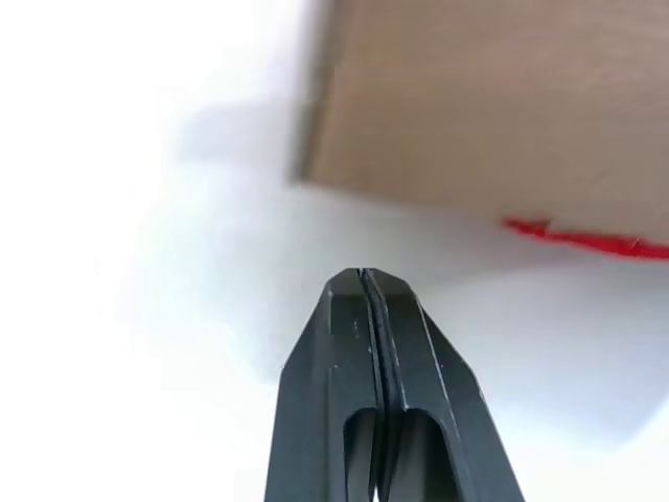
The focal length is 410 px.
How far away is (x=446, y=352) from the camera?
66mm

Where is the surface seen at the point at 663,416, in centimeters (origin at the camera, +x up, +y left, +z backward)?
(-4.8, -9.6, -11.9)

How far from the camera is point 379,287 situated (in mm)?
79

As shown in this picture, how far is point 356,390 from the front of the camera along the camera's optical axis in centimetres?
6.0

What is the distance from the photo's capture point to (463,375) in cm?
6.3

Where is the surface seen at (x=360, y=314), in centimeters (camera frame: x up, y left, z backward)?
(-1.1, -0.4, -7.2)

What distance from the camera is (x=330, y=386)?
0.200 feet

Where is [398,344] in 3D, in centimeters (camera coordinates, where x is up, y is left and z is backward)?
(-1.5, -1.0, -6.6)

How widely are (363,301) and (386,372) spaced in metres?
0.02

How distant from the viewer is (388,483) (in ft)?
0.21

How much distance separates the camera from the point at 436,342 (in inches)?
2.65

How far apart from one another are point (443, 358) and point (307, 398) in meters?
0.02

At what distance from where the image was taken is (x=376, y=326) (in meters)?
0.07

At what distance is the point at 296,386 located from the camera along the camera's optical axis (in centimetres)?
6.3

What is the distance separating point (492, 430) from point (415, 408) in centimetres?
1.1
